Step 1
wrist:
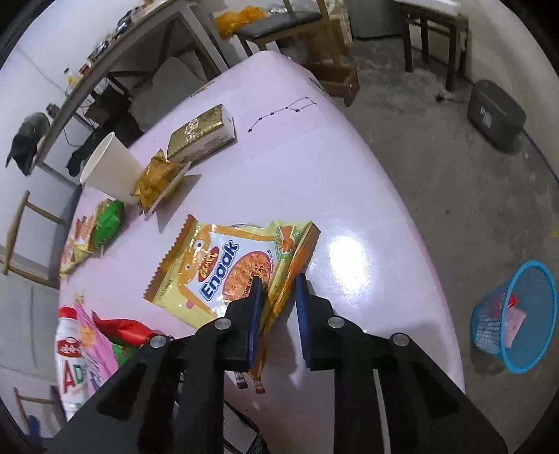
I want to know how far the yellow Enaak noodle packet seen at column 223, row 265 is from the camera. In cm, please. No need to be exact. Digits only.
14
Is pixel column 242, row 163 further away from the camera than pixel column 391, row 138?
Nope
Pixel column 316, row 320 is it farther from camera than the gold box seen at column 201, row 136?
Nope
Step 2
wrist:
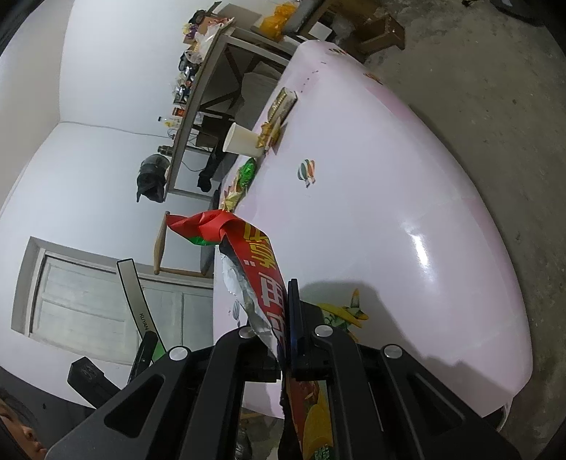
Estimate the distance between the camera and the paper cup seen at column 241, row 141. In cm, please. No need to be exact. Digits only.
44
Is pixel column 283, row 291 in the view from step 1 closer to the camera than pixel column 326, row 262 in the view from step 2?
Yep
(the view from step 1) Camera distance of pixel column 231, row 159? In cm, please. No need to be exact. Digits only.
19
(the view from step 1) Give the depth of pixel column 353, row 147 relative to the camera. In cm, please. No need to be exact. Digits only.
16
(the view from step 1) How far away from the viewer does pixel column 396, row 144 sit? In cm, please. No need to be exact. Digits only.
65
